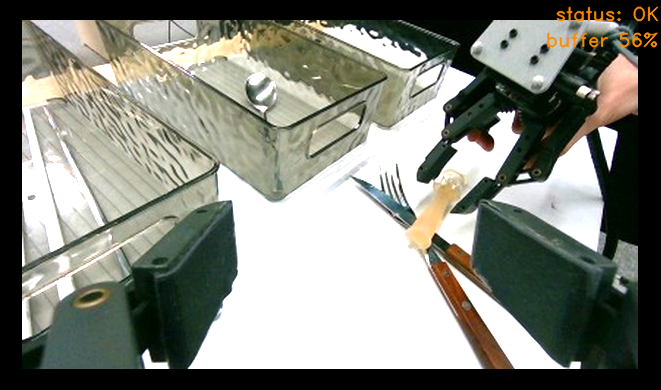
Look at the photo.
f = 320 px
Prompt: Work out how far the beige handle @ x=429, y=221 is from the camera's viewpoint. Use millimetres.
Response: Its depth is about 259 mm.

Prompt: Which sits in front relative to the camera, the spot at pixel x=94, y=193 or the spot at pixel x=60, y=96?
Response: The spot at pixel x=94, y=193 is nearer.

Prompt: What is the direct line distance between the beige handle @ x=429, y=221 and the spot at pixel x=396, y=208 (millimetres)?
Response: I'd say 33 mm.

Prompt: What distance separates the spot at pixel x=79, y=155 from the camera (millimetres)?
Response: Its depth is about 273 mm.

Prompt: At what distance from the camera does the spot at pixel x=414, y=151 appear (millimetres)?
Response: It's 363 mm away.

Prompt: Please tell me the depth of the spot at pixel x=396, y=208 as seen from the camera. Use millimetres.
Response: Roughly 282 mm from the viewpoint.

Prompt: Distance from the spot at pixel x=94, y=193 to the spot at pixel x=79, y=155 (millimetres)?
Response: Roughly 54 mm in a straight line.

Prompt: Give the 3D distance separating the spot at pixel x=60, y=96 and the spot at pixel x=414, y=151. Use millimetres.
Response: Around 374 mm, point to point.

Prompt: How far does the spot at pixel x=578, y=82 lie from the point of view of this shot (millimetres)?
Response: I'd estimate 202 mm.

